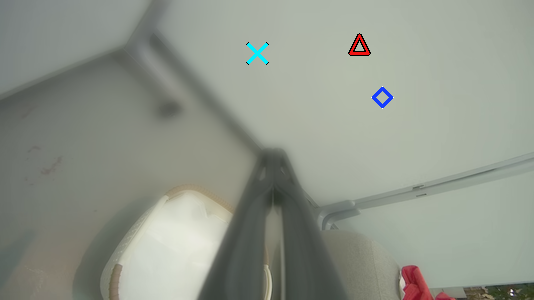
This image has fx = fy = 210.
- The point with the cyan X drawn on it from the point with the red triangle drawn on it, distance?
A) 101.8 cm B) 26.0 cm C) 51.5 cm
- B) 26.0 cm
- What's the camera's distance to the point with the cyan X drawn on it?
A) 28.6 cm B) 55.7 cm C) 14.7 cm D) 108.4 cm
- B) 55.7 cm
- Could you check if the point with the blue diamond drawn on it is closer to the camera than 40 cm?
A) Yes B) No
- B) No
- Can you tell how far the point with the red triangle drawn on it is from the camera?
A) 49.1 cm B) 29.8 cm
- A) 49.1 cm
